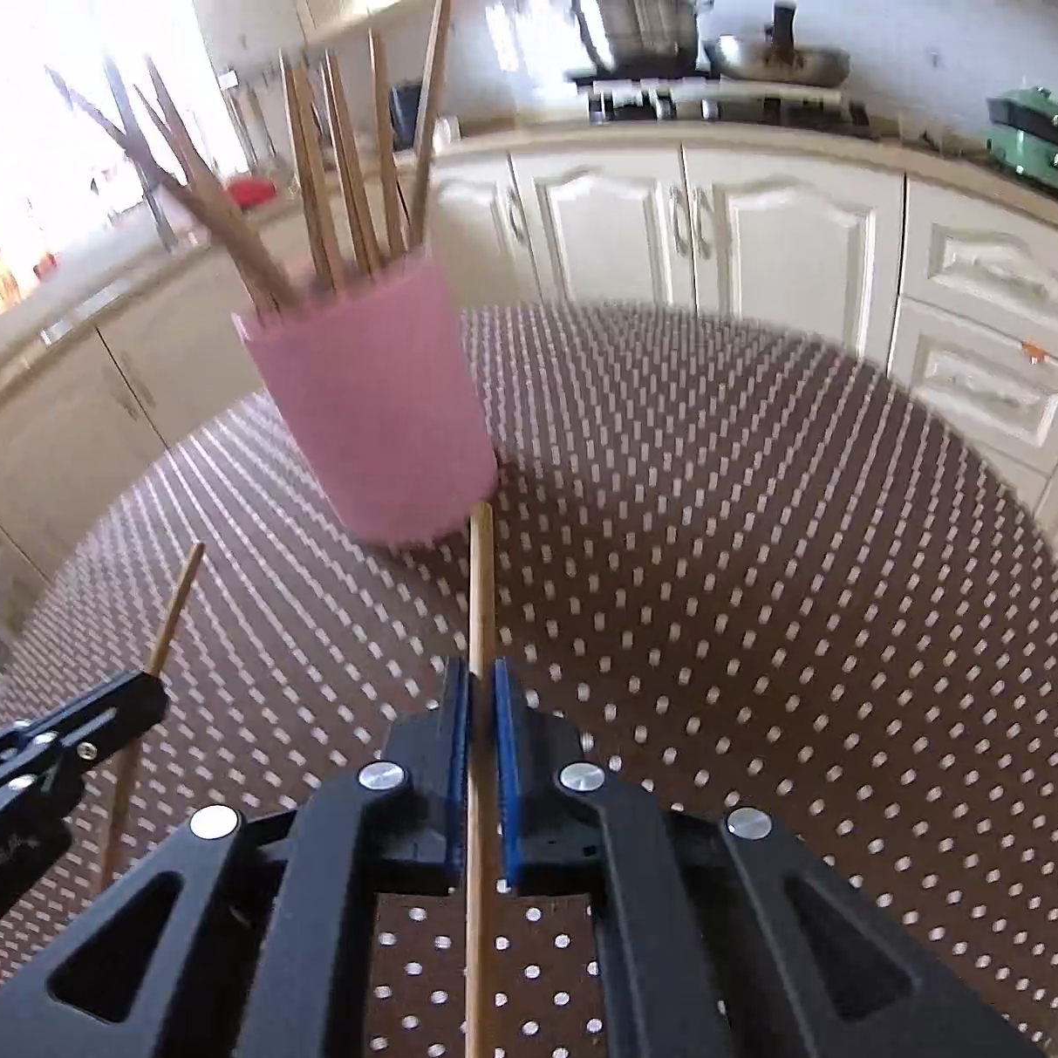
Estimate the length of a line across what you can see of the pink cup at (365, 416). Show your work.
Physical size ≈ 7.5 cm
Edge pixels: (296, 441), (473, 380)
Size in the image = √((473 − 296)² + (441 − 380)²) = 187 px
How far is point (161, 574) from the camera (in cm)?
26.2
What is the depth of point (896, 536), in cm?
16.8
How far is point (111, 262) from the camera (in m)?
1.18
